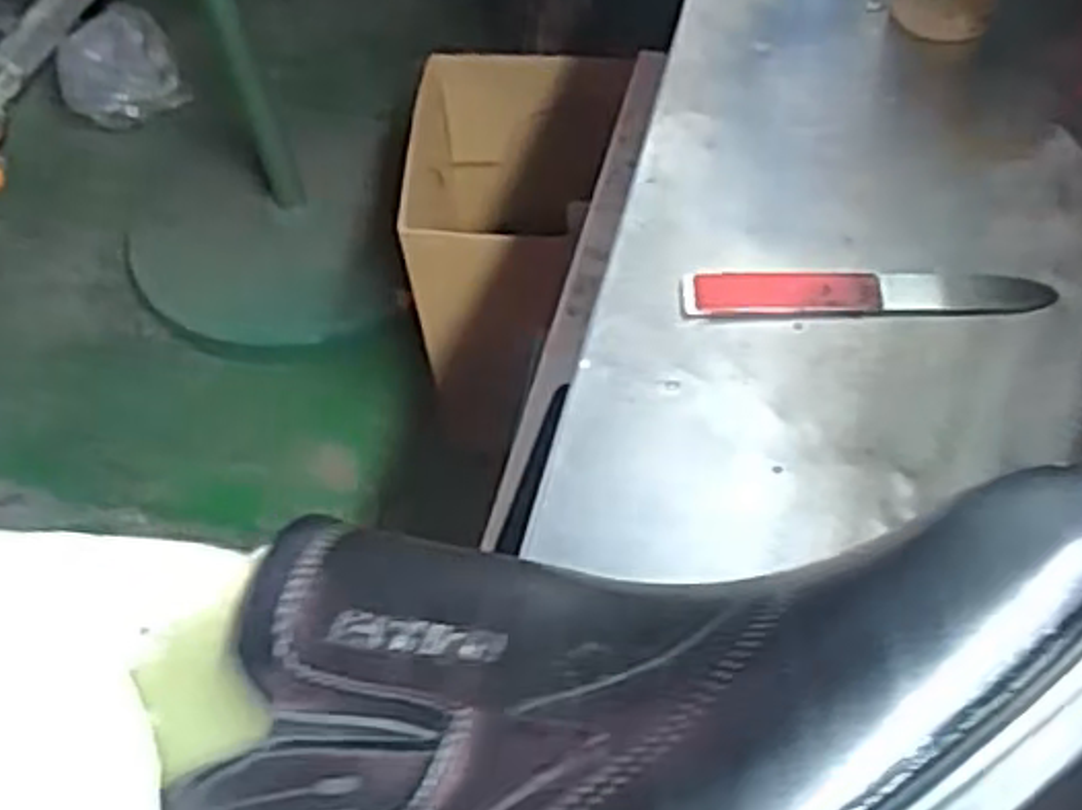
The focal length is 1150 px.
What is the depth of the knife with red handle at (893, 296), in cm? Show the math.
Endpoints: (681, 294), (1057, 294)
Real span: about 16.9 cm
Span in the image = 1057 - 681 = 376 px
Distance from the camera = focal length * real span / span in the image = 1150 * 16.9 / 376 = 51.7 cm
